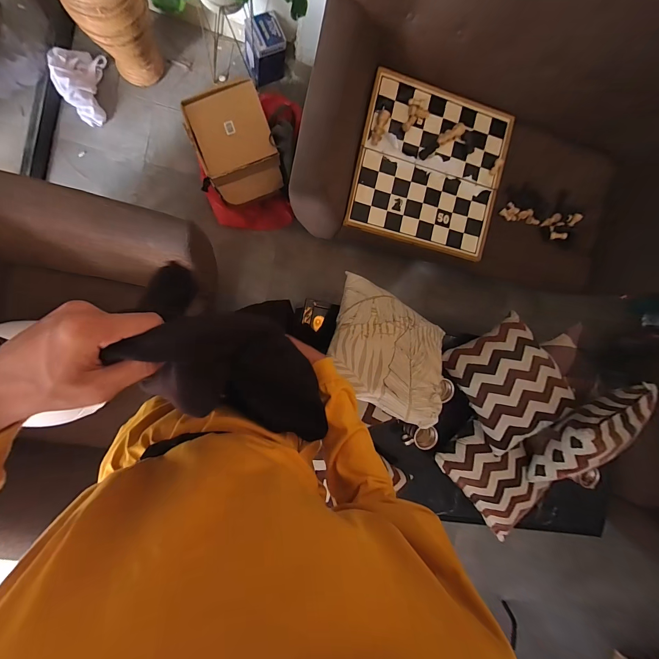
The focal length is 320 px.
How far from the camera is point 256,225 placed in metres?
1.332

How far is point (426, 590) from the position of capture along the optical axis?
23.9 centimetres

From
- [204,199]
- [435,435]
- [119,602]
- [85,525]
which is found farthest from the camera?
[204,199]

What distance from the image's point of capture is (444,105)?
1037 millimetres

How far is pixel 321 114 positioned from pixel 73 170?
3.647 feet

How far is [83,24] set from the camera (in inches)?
39.44

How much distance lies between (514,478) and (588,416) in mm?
264

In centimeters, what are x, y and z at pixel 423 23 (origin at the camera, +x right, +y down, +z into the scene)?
(26.1, -84.9, 87.9)

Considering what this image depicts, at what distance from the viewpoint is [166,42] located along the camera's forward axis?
4.394 ft

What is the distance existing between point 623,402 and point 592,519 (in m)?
0.540

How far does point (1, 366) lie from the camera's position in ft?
0.691

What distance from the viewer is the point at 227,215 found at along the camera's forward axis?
1297mm

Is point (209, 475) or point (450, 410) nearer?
point (209, 475)

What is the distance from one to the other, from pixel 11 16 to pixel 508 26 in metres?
1.758

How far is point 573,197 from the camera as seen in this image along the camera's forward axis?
4.030ft

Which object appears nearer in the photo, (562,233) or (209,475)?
(209,475)

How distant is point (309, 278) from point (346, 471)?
3.456ft

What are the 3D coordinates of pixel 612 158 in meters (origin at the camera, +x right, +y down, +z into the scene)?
(0.997, -0.604, 1.117)

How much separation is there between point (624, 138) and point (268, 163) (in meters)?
1.210

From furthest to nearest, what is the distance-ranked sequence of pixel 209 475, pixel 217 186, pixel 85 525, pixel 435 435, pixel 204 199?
1. pixel 204 199
2. pixel 217 186
3. pixel 435 435
4. pixel 209 475
5. pixel 85 525

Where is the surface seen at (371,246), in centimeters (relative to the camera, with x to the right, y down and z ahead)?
(18.9, -37.5, 143.4)

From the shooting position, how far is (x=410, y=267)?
148.2cm

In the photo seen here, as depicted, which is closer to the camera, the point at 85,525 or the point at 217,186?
the point at 85,525
